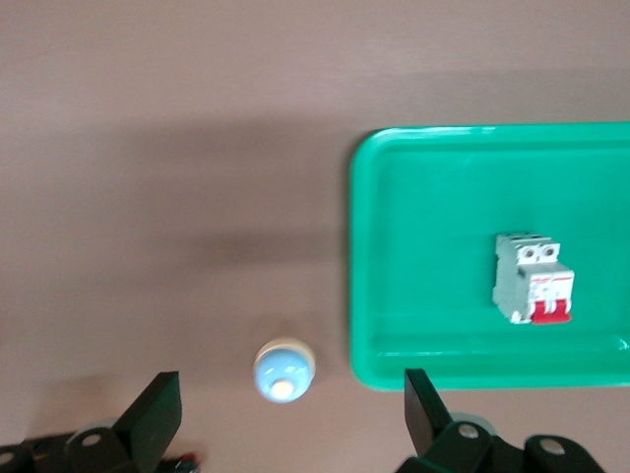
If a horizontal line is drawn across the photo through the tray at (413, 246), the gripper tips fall below it.
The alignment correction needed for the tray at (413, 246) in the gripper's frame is 10.7 cm right and 2.7 cm up.
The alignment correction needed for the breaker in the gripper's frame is 19.2 cm right and 0.7 cm up.
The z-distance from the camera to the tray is 37.3 cm.
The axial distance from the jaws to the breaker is 15.1 cm.
